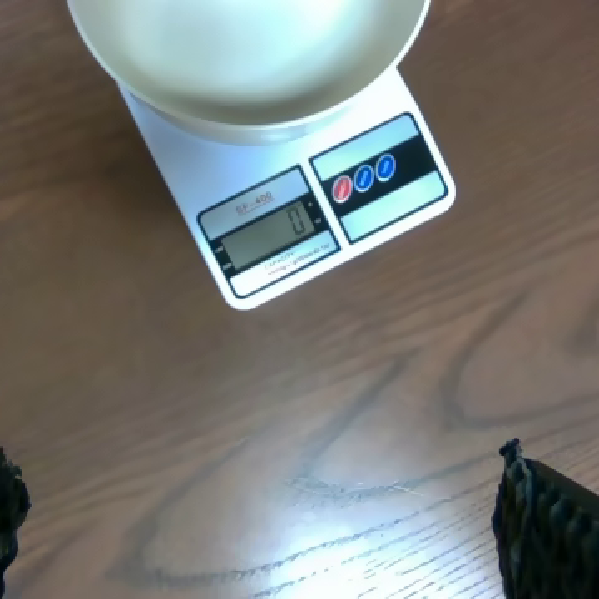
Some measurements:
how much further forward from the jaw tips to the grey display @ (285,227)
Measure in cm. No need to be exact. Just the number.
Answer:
23
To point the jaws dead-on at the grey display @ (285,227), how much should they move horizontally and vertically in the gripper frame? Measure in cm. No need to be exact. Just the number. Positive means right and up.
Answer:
[1, -3]
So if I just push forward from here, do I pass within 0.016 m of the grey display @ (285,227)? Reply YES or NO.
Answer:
NO
